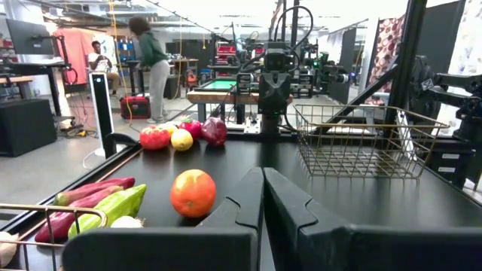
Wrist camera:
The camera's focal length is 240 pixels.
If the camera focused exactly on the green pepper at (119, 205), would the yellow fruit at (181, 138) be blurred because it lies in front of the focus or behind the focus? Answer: behind the focus
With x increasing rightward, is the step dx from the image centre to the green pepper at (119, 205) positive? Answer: no
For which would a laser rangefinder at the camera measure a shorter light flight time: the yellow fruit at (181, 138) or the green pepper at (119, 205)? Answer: the green pepper
